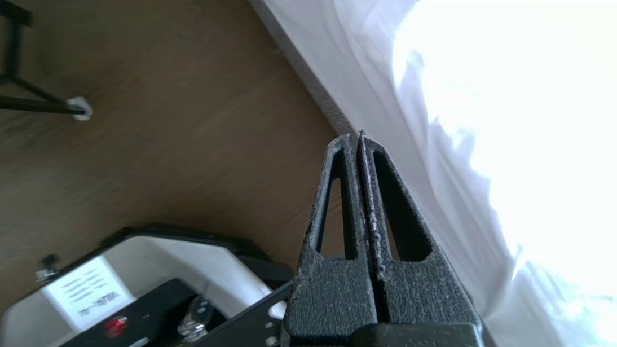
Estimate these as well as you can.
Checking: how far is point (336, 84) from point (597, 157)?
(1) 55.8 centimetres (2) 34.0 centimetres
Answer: (2)
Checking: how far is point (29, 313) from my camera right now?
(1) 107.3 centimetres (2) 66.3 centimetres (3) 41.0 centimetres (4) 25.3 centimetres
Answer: (2)
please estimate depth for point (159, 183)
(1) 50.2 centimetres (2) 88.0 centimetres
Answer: (2)
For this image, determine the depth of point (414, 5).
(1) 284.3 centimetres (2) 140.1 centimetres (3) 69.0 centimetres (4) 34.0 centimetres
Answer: (4)
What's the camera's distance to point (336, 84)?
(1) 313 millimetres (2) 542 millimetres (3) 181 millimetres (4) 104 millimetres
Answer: (2)
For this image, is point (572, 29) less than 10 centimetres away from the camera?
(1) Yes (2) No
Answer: (2)
